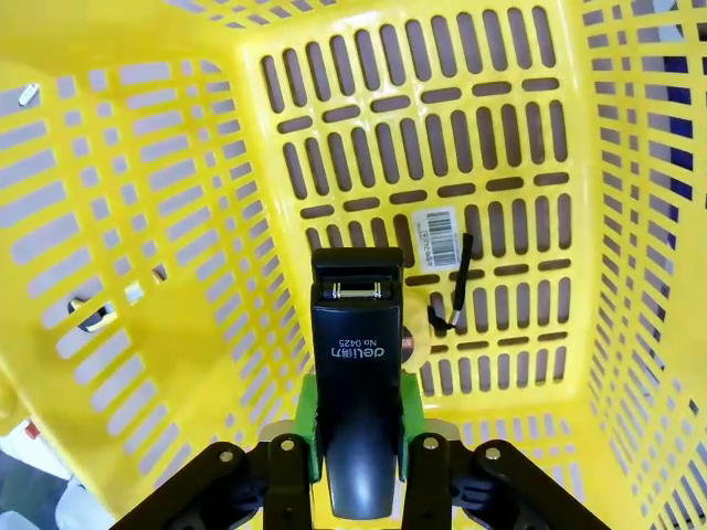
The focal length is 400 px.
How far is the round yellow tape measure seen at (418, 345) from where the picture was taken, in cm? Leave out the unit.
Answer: 27.3
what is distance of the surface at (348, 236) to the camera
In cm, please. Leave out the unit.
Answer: 25.9
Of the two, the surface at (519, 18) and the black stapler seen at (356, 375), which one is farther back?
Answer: surface at (519, 18)
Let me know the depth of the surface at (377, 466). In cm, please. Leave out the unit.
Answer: 12.8
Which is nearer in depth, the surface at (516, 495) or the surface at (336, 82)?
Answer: surface at (516, 495)
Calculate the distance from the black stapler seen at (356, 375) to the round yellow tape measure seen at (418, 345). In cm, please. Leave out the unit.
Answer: 16.3
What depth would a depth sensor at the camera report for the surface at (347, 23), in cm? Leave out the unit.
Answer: 19.4
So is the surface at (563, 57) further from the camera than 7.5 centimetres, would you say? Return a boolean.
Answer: True
